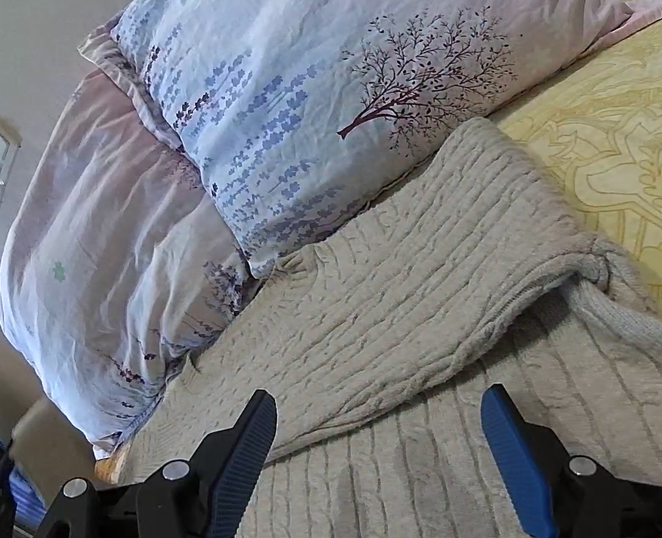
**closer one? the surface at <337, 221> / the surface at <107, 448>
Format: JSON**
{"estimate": "surface at <337, 221>"}

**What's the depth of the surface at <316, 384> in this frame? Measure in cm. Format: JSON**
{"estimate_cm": 19.9}

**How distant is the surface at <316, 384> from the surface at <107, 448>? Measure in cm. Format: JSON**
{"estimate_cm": 59.0}

